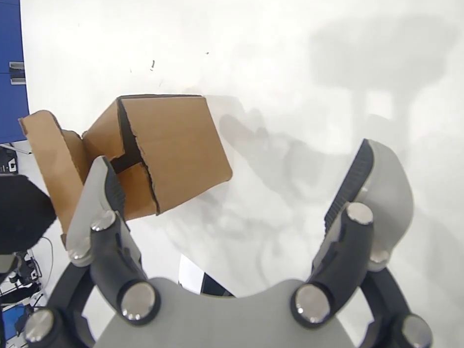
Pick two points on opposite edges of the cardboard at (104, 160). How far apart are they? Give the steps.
True span ≈ 13.0 cm
Edges: (41, 173), (219, 138)
Span in pixels = √((219 - 41)² + (173 - 138)²) = 181 px
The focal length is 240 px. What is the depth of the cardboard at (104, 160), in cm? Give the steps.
Distance from the camera = focal length × true span / span in pixels = 240 × 13.0 / 181 = 17.2 cm
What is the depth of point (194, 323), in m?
0.054
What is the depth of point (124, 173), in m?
0.148
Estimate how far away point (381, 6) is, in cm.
12.9
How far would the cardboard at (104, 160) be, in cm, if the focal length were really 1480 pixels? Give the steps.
Distance from the camera = focal length × true span / span in pixels = 1480 × 13.0 / 181 = 106.3 cm
